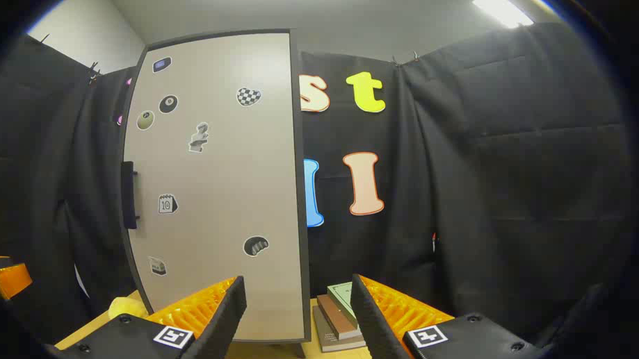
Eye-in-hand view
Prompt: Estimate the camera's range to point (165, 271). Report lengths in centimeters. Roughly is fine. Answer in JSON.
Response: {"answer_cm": 34}

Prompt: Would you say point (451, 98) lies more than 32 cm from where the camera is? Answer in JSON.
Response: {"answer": true}

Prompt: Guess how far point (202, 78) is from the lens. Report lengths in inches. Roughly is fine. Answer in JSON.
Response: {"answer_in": 15}

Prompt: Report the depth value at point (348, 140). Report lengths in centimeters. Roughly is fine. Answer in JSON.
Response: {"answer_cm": 110}

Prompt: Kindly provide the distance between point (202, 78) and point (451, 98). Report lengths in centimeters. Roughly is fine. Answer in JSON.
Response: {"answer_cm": 86}

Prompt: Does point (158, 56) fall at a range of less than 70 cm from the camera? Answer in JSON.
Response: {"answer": true}

